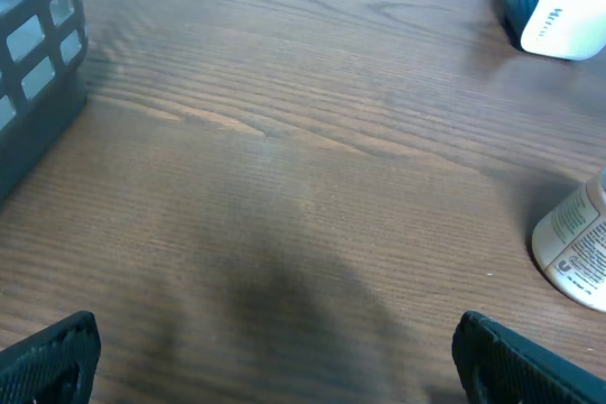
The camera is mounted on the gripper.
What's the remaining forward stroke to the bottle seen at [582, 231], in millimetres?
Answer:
95 millimetres
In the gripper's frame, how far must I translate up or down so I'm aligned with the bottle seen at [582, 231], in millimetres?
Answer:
Down 27 millimetres
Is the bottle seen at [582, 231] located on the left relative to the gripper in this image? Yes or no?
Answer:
No
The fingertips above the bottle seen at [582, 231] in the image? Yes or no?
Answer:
No
